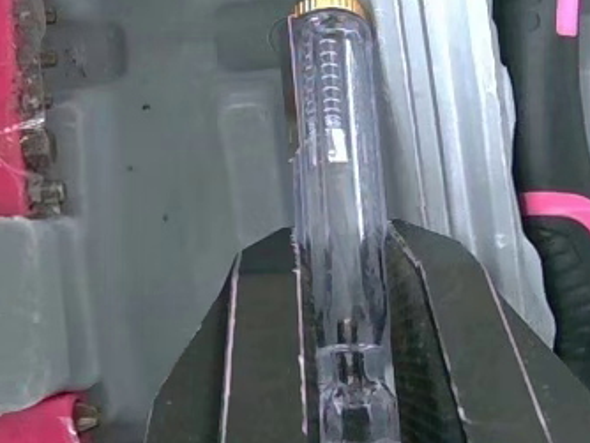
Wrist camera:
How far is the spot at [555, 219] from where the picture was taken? The distance from the camera to the spot at [555, 219] is 11.5 cm.
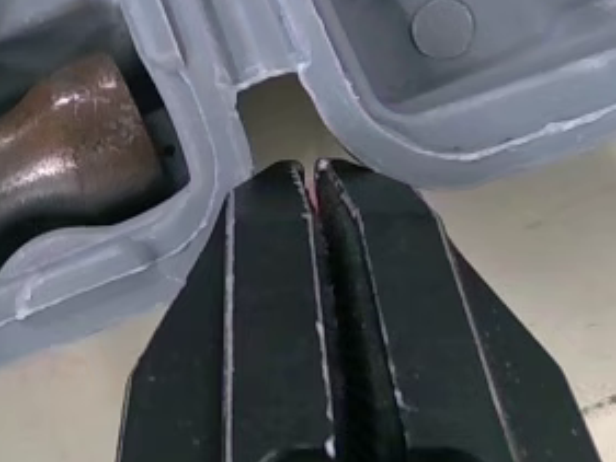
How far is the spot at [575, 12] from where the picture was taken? The distance from the camera to the spot at [575, 12] is 10.7 cm.
